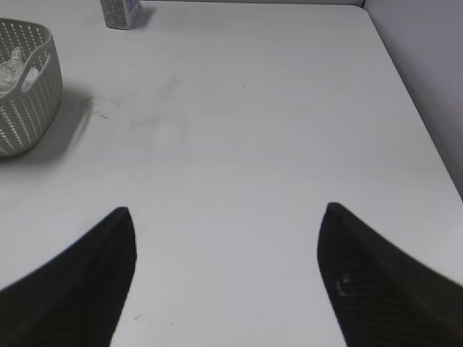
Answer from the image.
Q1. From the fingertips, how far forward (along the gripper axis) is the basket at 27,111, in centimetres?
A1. About 27.1cm along the axis.

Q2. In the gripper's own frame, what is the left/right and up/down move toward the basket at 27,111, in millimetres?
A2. Shift 208mm left and 36mm down.

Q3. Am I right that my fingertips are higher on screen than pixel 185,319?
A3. Yes.

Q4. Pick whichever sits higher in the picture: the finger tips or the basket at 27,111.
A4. In the picture, the basket at 27,111 appears higher than the finger tips.

